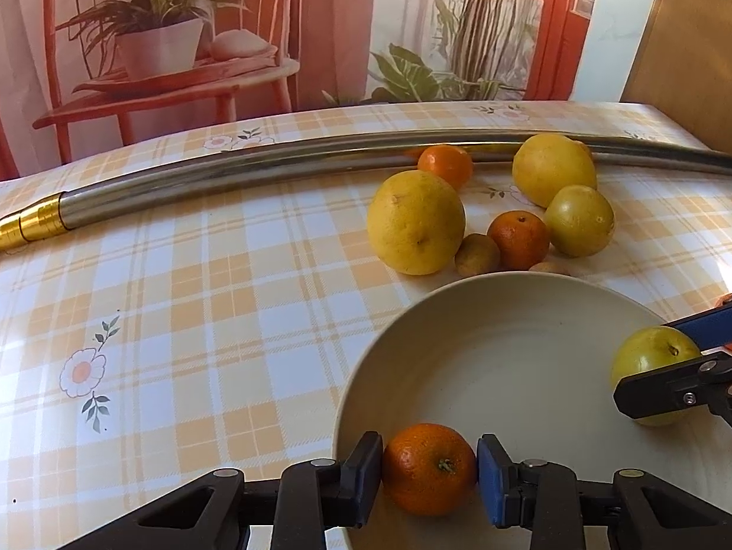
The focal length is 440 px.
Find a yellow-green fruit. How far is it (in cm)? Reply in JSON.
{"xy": [417, 214], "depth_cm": 21.2}
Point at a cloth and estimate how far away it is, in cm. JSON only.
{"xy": [216, 324], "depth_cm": 21.3}
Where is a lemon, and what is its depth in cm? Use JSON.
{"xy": [581, 222], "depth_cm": 25.3}
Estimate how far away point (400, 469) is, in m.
0.140
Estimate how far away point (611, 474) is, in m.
0.185
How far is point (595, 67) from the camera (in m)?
1.003
